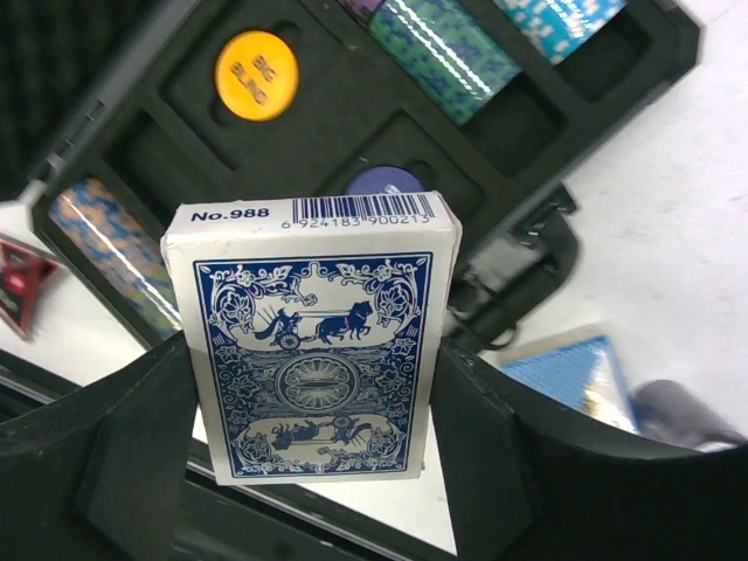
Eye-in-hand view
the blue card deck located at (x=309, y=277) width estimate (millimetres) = 63
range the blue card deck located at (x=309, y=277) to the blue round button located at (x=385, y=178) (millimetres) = 183
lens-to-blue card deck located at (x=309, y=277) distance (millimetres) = 117
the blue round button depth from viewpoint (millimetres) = 287
